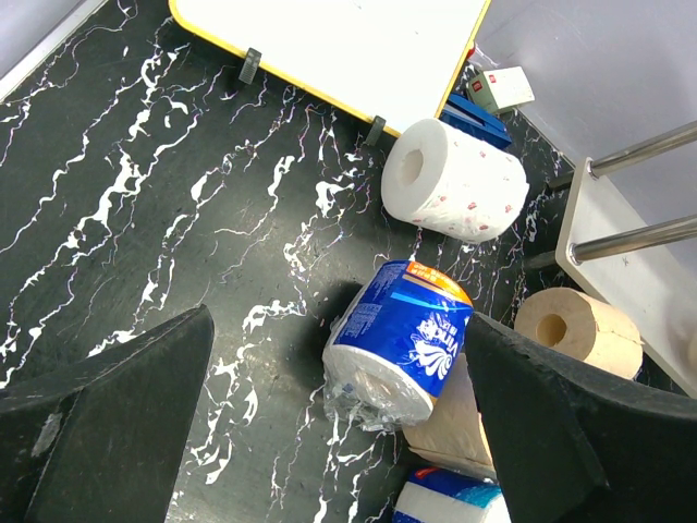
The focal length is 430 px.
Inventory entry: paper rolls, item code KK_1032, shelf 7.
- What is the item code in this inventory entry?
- The item code is KK_1032.
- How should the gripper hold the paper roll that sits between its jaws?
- Gently, without crushing it.
- Of the two, the blue-wrapped roll @ (408, 338) and the spot at (652, 259), which one is farther back?
- The spot at (652, 259) sits farther back.
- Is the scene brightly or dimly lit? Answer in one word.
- Brightly
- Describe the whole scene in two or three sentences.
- A gripper with two dark jaws is reaching toward a roll in blue and clear plastic packaging on a black surface with white marble-like veins. Other paper rolls, some white and some tan, lie nearby on the right. A white board with a yellow edge is at the top, and a white rack with metal bars stands at the right.
